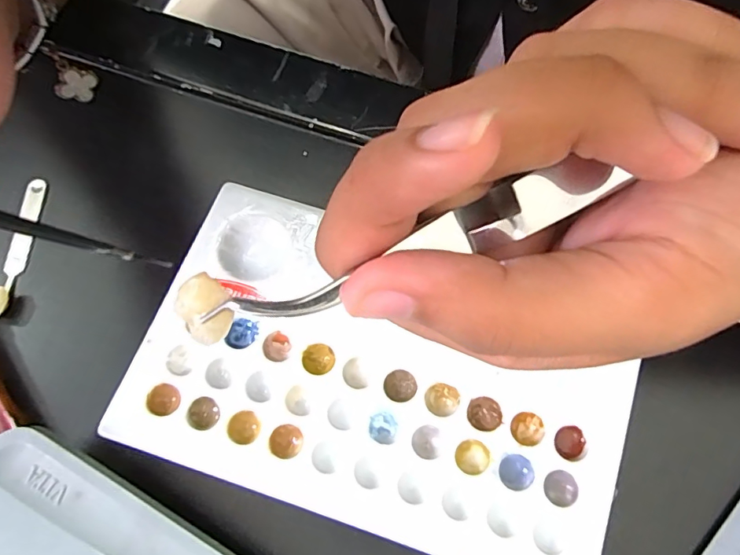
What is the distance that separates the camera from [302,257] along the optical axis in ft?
0.54

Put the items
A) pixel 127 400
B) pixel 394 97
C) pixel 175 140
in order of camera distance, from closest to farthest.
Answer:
pixel 127 400 → pixel 394 97 → pixel 175 140

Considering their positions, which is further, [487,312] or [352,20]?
[352,20]

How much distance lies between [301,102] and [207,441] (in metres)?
0.13

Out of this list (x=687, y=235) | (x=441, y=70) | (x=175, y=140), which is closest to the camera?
(x=687, y=235)

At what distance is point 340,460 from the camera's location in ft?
0.46

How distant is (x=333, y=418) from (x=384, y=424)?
0.02 meters

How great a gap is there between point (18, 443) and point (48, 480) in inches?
0.52

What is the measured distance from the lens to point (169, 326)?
0.16m

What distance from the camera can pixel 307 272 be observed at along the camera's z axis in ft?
0.53

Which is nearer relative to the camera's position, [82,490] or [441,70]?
[82,490]

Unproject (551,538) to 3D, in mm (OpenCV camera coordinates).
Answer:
(52, 74, 125)

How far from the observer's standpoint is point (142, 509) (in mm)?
133

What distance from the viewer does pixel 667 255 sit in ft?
0.24

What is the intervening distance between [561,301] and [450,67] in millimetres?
290

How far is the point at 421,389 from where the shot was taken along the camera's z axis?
0.14 meters

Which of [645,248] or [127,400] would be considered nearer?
[645,248]

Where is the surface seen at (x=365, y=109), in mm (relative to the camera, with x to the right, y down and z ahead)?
(-1, -66, 194)

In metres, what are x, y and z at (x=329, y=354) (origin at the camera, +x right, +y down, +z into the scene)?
(-0.013, 0.025, 0.151)

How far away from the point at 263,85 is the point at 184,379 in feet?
0.40

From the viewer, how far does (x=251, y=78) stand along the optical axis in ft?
0.67

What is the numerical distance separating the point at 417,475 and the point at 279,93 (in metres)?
0.15

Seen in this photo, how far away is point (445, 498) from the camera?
0.434 ft
